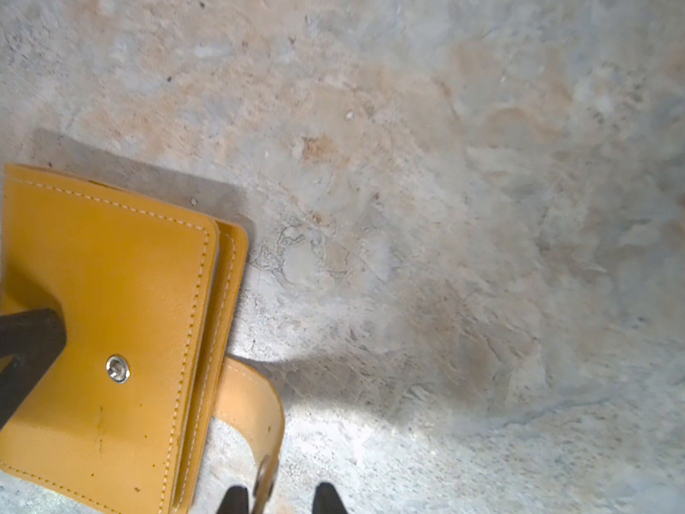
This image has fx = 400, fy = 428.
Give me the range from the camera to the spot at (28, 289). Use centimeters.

about 11.7 centimeters

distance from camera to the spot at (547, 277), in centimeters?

about 12.2 centimeters

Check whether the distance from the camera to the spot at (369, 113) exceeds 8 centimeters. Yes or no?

yes

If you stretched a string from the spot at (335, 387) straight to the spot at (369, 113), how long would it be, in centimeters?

about 8.0 centimeters

